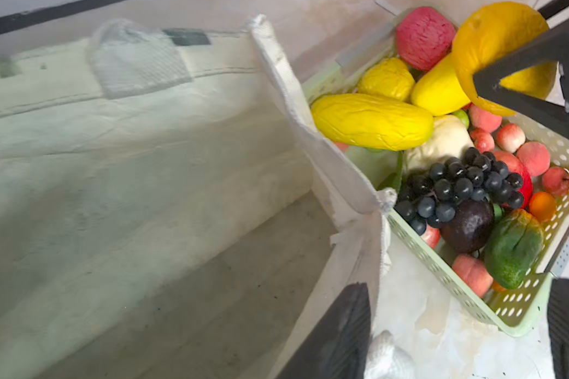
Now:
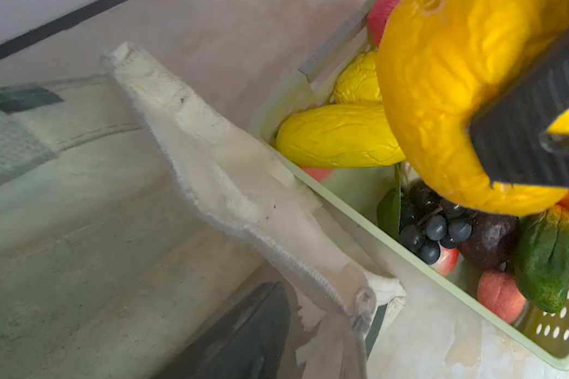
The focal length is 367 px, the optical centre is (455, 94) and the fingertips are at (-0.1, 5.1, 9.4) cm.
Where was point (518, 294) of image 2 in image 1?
[485, 275]
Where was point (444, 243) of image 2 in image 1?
[430, 222]
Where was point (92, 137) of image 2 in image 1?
[215, 72]
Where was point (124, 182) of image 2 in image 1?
[221, 109]
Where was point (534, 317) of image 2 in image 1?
[496, 298]
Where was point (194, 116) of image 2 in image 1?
[282, 71]
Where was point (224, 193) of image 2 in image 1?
[304, 122]
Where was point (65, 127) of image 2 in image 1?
[203, 62]
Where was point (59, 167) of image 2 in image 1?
[189, 88]
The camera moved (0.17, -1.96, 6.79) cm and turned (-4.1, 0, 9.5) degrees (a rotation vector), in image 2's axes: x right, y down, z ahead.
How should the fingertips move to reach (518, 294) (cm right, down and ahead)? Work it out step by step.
Match in image 1: (485, 275)
Lens distortion: small
Corrected for the turn = (485, 275) rotated by (4.1, 0, -9.5) degrees = (510, 236)
Shift in y = 236 − 294 = -58 px
Pixels from centre = 236 − 94 = 142 px
Depth = (focal length × move down − pixels from centre × move ahead) ÷ shift = (367 × (-1.96) − 142 × 6.79) ÷ (-58) = (-719.32 − 964.18) ÷ (-58) = -1683.5 ÷ (-58) = 29.0 cm
Right of the camera ≈ 4.9 cm
Down from the camera ≈ 14.8 cm
Offset = (right, down, depth) − fingertips = (4.9, 14.8, 29.0) − (-0.1, 5.1, 9.4) = (5.0, 9.7, 19.6) cm
Is that point where the fingertips would close? no
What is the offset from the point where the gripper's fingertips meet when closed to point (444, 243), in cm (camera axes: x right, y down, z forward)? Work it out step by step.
Match in image 1: (430, 222)
Lens distortion: small
Corrected for the turn = (430, 222) rotated by (4.1, 0, -9.5) degrees = (449, 196)
Shift in y = 196 − 243 = -47 px
Pixels from centre = 196 − 94 = 102 px
Depth = (focal length × move down − pixels from centre × move ahead) ÷ shift = (367 × (-1.96) − 102 × 6.79) ÷ (-47) = (-719.32 − 692.58) ÷ (-47) = -1411.9 ÷ (-47) = 30.0 cm
Right of the camera ≈ -1.0 cm
Down from the camera ≈ 11.4 cm
Offset = (right, down, depth) − fingertips = (-1.0, 11.4, 30.0) − (-0.1, 5.1, 9.4) = (-0.9, 6.3, 20.6) cm
Is that point where the fingertips would close? no
